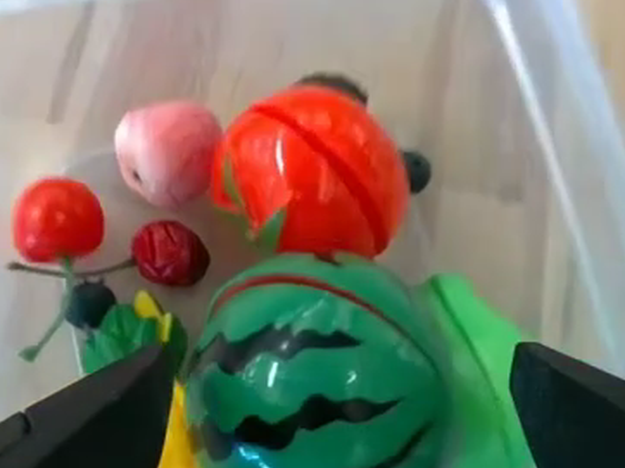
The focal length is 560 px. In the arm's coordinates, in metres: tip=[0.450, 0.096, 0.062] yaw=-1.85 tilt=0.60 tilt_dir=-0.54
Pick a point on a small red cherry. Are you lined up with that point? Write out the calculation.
Small red cherry: pixel (57, 220)
Spot straight below the gripper: (356, 372)
Gap right in the image ≈ -0.071 m
Gap up in the image ≈ 0.043 m
Image right, in the arm's axes = (cos(yaw), sin(yaw)) = (cos(-1.85), sin(-1.85)) = (-0.276, -0.961)
Image up, in the arm's axes = (-sin(yaw), cos(yaw)) = (0.961, -0.276)
Move = gap right × image right + gap up × image up = -0.071 × (-0.276, -0.961) + 0.043 × (0.961, -0.276) = (0.061, 0.056) m
Goal = tip + move = (0.450, 0.096) + (0.061, 0.056) = (0.511, 0.152) m
Length of the move = √(0.061² + 0.056²) = 0.083 m
Lined up (within 0.02 m)? 0.083 ≥ 0.02, so no
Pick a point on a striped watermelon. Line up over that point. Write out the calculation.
Striped watermelon: pixel (315, 398)
Spot straight below the gripper: (356, 372)
Gap right in the image ≈ -0.009 m
Gap up in the image ≈ -0.005 m
Image right, in the arm's axes = (cos(yaw), sin(yaw)) = (cos(-1.85), sin(-1.85)) = (-0.276, -0.961)
Image up, in the arm's axes = (-sin(yaw), cos(yaw)) = (0.961, -0.276)
Move = gap right × image right + gap up × image up = -0.009 × (-0.276, -0.961) + (-0.005) × (0.961, -0.276) = (-0.002, 0.010) m
Goal = tip + move = (0.450, 0.096) + (-0.002, 0.010) = (0.448, 0.106) m
Length of the move = √((-0.002)² + 0.010²) = 0.010 m
Already lined up (within 0.02 m)? 0.010 < 0.02, so yes
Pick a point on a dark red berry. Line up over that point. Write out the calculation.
Dark red berry: pixel (171, 254)
Spot straight below the gripper: (356, 372)
Gap right in the image ≈ -0.041 m
Gap up in the image ≈ 0.037 m
Image right, in the arm's axes = (cos(yaw), sin(yaw)) = (cos(-1.85), sin(-1.85)) = (-0.276, -0.961)
Image up, in the arm's axes = (-sin(yaw), cos(yaw)) = (0.961, -0.276)
Move = gap right × image right + gap up × image up = -0.041 × (-0.276, -0.961) + 0.037 × (0.961, -0.276) = (0.047, 0.029) m
Goal = tip + move = (0.450, 0.096) + (0.047, 0.029) = (0.497, 0.125) m
Length of the move = √(0.047² + 0.029²) = 0.055 m
Already lined up (within 0.02 m)? 0.055 ≥ 0.02, so no
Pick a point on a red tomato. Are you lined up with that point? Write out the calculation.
Red tomato: pixel (309, 170)
Spot straight below the gripper: (356, 372)
Gap right in the image ≈ -0.005 m
Gap up in the image ≈ 0.053 m
Image right, in the arm's axes = (cos(yaw), sin(yaw)) = (cos(-1.85), sin(-1.85)) = (-0.276, -0.961)
Image up, in the arm's axes = (-sin(yaw), cos(yaw)) = (0.961, -0.276)
Move = gap right × image right + gap up × image up = -0.005 × (-0.276, -0.961) + 0.053 × (0.961, -0.276) = (0.052, -0.010) m
Goal = tip + move = (0.450, 0.096) + (0.052, -0.010) = (0.502, 0.086) m
Length of the move = √(0.052² + (-0.010)²) = 0.053 m
Lined up (within 0.02 m)? 0.053 ≥ 0.02, so no
